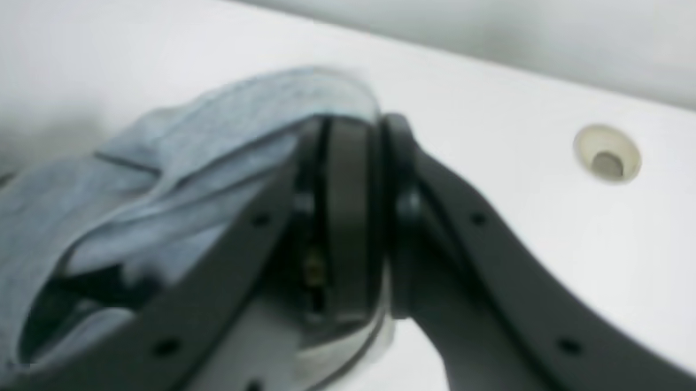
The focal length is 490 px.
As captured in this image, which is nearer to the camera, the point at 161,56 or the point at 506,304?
the point at 506,304

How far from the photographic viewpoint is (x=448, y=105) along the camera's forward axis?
0.471 m

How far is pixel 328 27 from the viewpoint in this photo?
512 mm

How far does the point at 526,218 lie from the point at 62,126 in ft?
1.389

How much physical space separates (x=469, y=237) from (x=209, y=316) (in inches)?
1.60

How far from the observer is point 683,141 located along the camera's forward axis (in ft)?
1.523

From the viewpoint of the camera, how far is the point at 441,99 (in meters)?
0.474

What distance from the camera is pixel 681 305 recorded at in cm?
39.4

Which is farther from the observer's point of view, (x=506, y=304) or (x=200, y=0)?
(x=200, y=0)

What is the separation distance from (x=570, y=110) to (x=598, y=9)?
136 millimetres

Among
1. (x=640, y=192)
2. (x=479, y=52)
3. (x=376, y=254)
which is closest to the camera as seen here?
(x=376, y=254)

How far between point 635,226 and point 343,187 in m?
0.417

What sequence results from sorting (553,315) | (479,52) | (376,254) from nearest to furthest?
(553,315) → (376,254) → (479,52)

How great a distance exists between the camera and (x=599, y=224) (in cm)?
42.3

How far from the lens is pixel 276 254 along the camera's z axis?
7.9 cm

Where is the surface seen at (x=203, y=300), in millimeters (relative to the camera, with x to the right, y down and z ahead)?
(-20, 14, 68)

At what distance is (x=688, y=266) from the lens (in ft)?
1.340

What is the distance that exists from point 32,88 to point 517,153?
461mm

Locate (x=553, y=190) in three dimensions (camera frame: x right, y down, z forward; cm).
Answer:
(18.9, -0.5, 43.5)

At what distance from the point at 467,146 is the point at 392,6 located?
23.1 centimetres

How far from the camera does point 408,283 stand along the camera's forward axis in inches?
3.96

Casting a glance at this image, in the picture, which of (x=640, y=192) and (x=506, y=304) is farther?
(x=640, y=192)

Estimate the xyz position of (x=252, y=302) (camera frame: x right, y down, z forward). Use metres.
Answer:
(-0.013, 0.015, 0.070)
